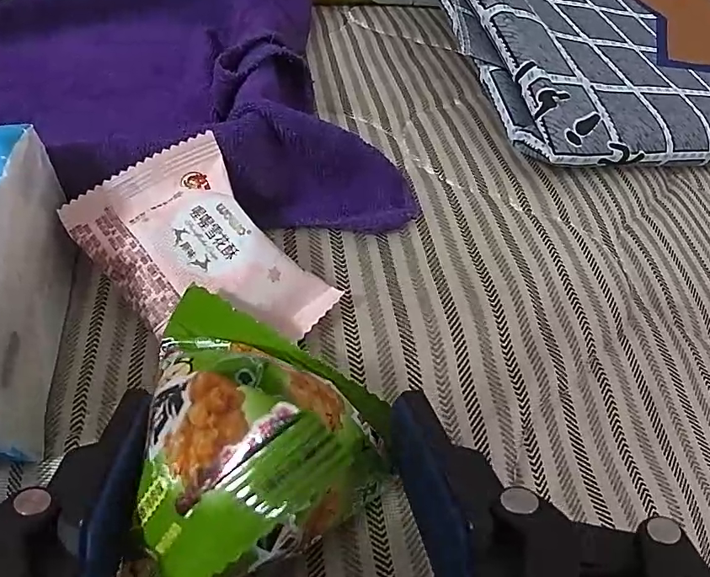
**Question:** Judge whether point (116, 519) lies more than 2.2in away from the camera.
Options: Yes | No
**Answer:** Yes

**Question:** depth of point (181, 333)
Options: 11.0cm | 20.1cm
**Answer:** 11.0cm

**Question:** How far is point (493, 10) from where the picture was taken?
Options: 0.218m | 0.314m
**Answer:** 0.218m

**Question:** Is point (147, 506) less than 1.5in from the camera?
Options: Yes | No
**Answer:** No

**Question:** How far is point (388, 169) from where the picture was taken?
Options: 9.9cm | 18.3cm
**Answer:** 18.3cm

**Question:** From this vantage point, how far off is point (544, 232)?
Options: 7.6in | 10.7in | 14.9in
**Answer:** 7.6in

